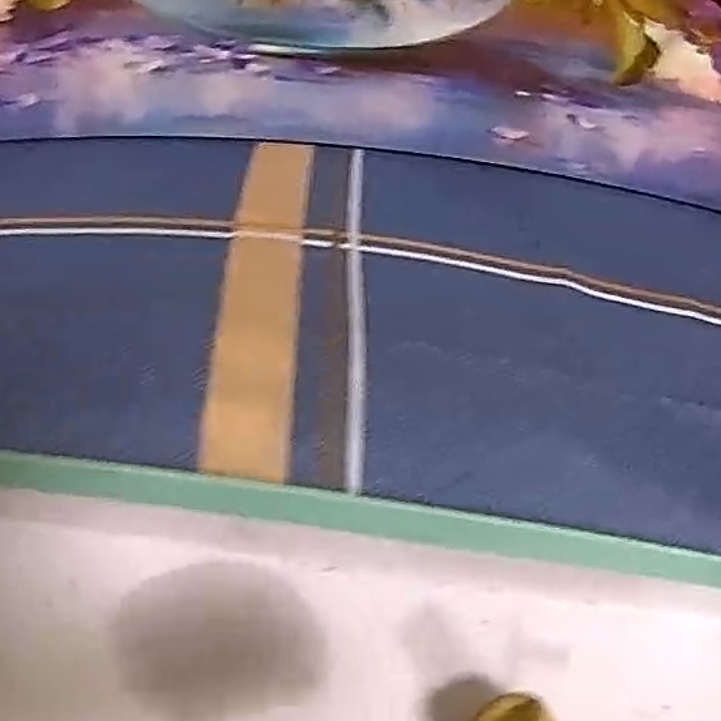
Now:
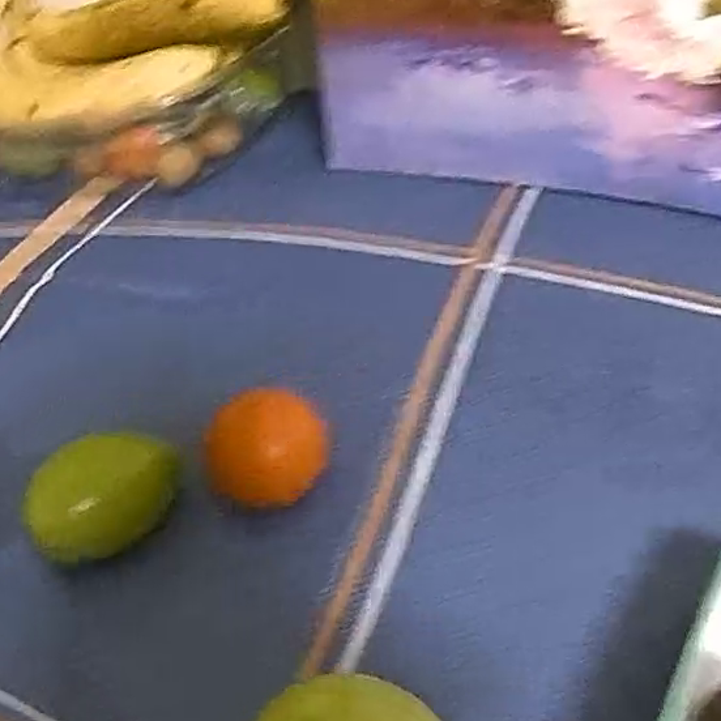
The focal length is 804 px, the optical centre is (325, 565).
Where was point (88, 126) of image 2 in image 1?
out of view
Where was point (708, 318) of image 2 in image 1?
out of view
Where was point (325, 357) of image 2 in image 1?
out of view
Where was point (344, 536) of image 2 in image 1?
out of view
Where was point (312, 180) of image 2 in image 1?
out of view
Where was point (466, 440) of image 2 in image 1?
out of view
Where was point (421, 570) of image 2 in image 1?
out of view
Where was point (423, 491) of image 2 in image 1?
out of view
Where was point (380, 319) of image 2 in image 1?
out of view
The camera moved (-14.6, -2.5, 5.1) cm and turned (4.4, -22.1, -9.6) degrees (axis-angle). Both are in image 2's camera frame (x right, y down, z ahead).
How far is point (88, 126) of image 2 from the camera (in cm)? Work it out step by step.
Match in image 1: out of view, so can't triangulate
Depth by eye ≈ 35.6 cm
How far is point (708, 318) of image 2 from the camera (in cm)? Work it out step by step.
Match in image 1: out of view, so can't triangulate
Depth by eye ≈ 26.7 cm
